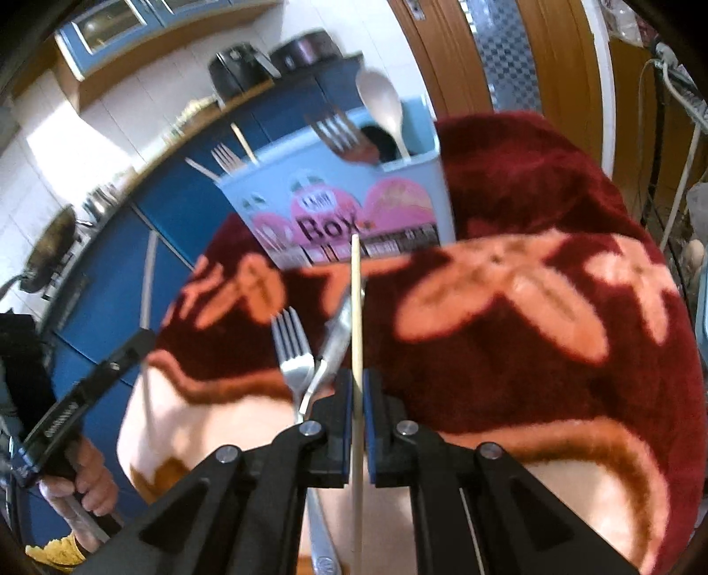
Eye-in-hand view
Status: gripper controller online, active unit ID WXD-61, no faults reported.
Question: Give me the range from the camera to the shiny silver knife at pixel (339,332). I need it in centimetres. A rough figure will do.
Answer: The shiny silver knife at pixel (339,332) sits about 19 centimetres away.

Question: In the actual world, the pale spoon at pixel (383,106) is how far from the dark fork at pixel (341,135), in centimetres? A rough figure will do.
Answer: Straight line: 7 centimetres.

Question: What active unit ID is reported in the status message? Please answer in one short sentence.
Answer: The reported active unit ID is WXD-61.

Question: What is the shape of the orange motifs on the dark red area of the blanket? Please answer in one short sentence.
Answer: The orange motifs are shaped like flowers with rounded petals.

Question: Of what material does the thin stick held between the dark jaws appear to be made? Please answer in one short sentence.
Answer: The thin stick appears to be made of wood or bamboo.

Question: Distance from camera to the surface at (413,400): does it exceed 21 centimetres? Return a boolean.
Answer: false

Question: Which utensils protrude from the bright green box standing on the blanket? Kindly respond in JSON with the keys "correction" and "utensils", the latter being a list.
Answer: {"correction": "The box is light blue, not bright green.", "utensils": ["forks", "spoon", "thin sticks"]}

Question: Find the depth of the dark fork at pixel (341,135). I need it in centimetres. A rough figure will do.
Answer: Close to 14 centimetres.

